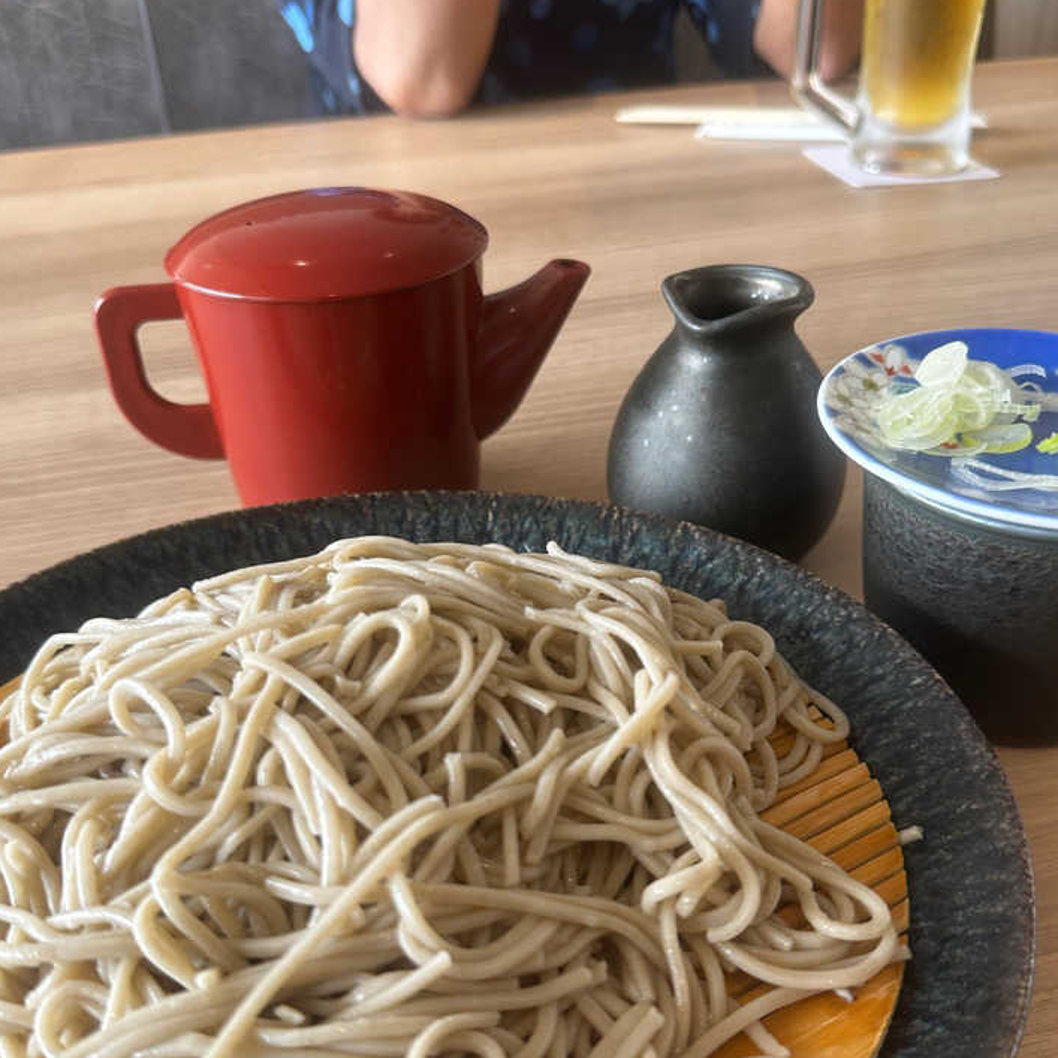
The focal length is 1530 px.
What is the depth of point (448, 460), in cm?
53.0
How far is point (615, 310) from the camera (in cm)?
71.5
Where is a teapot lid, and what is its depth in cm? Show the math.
Position in the image: (325, 244)
Edges: (165, 261), (485, 232)
Size in pixels = √((485 − 165)² + (261 − 232)²) = 321 px
Real size ≈ 10.0 cm
Depth = focal length × real size ÷ size in pixels = 1530 × 10.0 ÷ 321 = 47.7 cm
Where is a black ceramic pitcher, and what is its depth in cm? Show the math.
Position in the image: (729, 413)
Edges: (719, 264), (741, 537)
Size in pixels = √((741 − 719)² + (537 − 264)²) = 274 px
Real size ≈ 9.0 cm
Depth = focal length × real size ÷ size in pixels = 1530 × 9.0 ÷ 274 = 50.3 cm
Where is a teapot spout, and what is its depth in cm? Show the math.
Position in the image: (518, 338)
Edges: (475, 433), (563, 259)
Size in pixels = √((563 − 475)² + (433 − 259)²) = 195 px
Real size ≈ 6.8 cm
Depth = focal length × real size ÷ size in pixels = 1530 × 6.8 ÷ 195 = 53.4 cm
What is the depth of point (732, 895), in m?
0.389
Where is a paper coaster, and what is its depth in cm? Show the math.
Position in the image: (868, 177)
Edges: (804, 156), (995, 178)
Size in pixels = √((995 − 804)² + (178 − 156)²) = 192 px
Real size ≈ 11.1 cm
Depth = focal length × real size ÷ size in pixels = 1530 × 11.1 ÷ 192 = 88.5 cm
